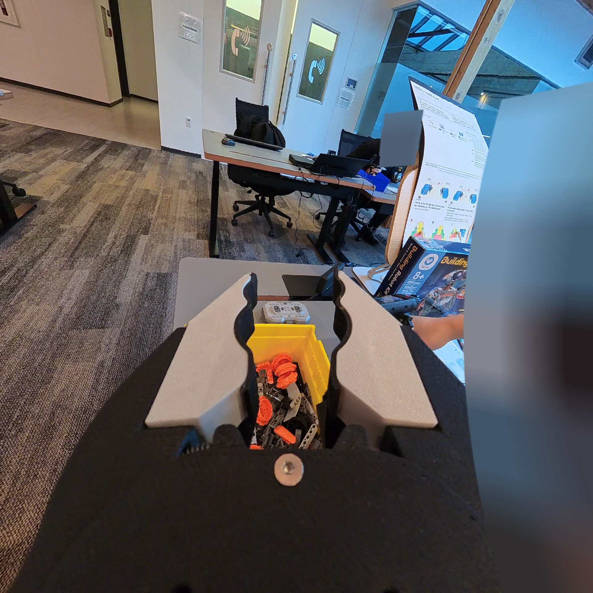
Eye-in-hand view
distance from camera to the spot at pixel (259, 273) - 0.70 m
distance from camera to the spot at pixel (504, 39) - 3.61 m
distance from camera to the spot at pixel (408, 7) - 3.33 m
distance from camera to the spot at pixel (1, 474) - 0.77 m
